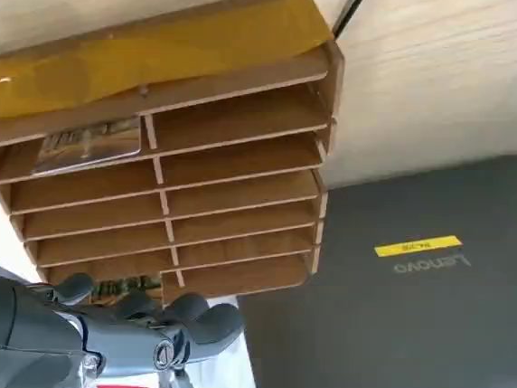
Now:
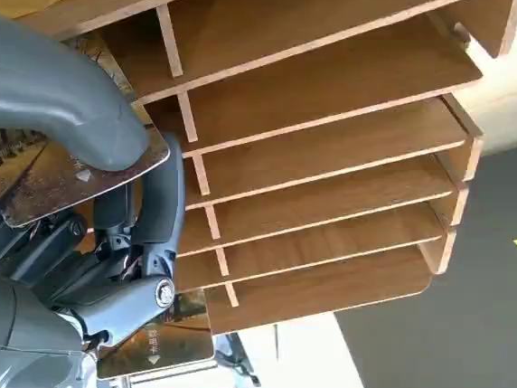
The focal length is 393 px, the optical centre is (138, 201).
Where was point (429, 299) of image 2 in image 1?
[310, 291]
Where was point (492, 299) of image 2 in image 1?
[353, 294]
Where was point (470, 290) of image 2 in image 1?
[340, 286]
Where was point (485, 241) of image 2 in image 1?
[359, 250]
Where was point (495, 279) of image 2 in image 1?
[359, 280]
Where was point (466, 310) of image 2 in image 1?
[334, 301]
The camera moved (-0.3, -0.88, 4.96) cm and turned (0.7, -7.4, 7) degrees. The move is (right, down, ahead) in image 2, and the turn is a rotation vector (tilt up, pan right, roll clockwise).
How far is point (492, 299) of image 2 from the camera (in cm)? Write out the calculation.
Same point in image 1: (353, 294)
Lens distortion: small
With the camera's turn undone = (353, 294) rotated by (-0.7, 7.4, -7) degrees = (436, 275)
Disparity in x = 436 - 492 = -56 px
Pixels from centre = 436 - 138 = 298 px
Depth = (focal length · move right - pixels from centre · move ahead) / disparity = (393 · (-0.3) - 298 · 4.96) / (-56) = (-117.9 - 1478.08) / (-56) = -1595.98 / (-56) = 28.5 cm
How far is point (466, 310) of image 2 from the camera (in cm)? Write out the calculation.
Same point in image 1: (334, 301)
Lens distortion: small
With the camera's turn undone = (334, 301) rotated by (-0.7, 7.4, -7) degrees = (415, 284)
Disparity in x = 415 - 466 = -51 px
Pixels from centre = 415 - 138 = 277 px
Depth = (focal length · move right - pixels from centre · move ahead) / disparity = (393 · (-0.3) - 277 · 4.96) / (-51) = (-117.9 - 1373.92) / (-51) = -1491.82 / (-51) = 29.3 cm
